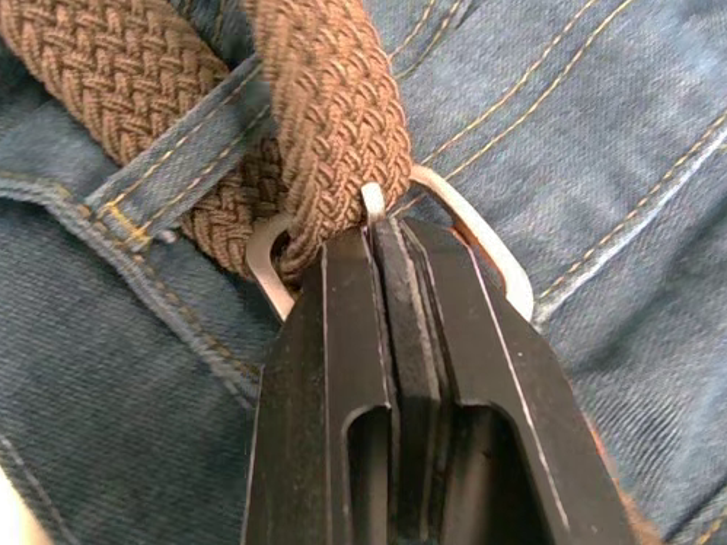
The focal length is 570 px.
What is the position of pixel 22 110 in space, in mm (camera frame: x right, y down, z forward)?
(-71, -34, 114)

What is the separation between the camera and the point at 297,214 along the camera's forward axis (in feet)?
0.298

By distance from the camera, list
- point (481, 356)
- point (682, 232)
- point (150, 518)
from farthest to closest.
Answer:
point (682, 232), point (150, 518), point (481, 356)

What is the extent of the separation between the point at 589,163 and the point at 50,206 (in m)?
0.105

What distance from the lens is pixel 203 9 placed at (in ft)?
0.373

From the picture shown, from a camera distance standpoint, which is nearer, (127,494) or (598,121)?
(127,494)

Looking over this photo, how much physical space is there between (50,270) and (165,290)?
0.026 m

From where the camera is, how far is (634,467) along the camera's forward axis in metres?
0.101

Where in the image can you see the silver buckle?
(471, 238)

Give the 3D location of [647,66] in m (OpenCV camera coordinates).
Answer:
(0.063, -0.046, 0.127)

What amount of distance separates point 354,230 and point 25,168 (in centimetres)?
6.1

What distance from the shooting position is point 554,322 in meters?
0.111

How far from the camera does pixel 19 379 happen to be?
103 millimetres

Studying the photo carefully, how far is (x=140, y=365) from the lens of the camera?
0.104m

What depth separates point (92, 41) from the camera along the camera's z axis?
0.097 m

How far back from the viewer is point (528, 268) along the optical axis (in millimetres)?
111

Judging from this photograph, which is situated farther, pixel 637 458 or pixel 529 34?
pixel 529 34

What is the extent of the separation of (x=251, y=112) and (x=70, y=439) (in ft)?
0.217
